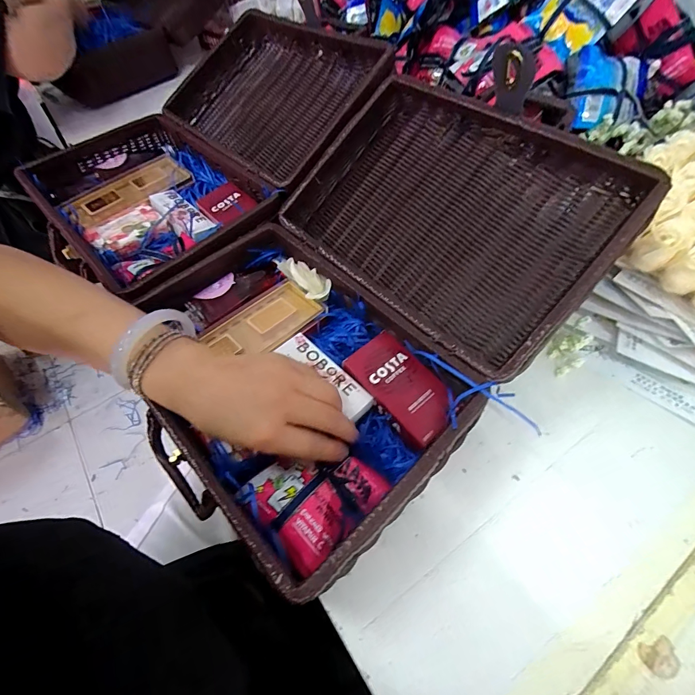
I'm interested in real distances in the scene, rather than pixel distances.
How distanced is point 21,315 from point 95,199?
11.34 inches

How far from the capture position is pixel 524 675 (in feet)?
0.851

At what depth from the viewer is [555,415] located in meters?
0.360

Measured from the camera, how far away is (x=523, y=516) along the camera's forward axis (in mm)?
313

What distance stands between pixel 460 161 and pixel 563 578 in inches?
15.97

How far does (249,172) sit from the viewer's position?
17.60 inches

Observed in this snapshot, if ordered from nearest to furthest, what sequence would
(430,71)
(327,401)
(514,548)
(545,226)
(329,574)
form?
(329,574) < (327,401) < (514,548) < (545,226) < (430,71)

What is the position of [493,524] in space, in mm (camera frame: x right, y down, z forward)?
(127, 154, 311)

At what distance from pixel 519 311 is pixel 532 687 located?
29.3 centimetres

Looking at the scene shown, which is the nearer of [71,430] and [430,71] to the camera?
[430,71]

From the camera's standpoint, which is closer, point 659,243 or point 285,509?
point 285,509

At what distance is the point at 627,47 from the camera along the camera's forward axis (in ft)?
1.522

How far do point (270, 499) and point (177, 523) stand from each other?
30.5 cm

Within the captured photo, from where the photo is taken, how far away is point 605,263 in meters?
0.281

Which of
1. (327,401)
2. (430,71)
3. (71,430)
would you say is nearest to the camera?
(327,401)

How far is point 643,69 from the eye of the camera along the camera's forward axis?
17.37 inches

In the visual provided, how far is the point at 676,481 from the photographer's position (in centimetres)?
32.4

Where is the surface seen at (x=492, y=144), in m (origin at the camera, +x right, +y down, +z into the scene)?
(0.153, -0.214, 0.377)

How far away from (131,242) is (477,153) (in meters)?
0.419

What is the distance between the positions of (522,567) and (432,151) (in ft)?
1.390

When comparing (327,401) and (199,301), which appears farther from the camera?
(199,301)

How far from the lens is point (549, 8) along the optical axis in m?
0.442

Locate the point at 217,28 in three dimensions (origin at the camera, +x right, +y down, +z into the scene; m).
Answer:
(-0.312, -0.764, 0.859)
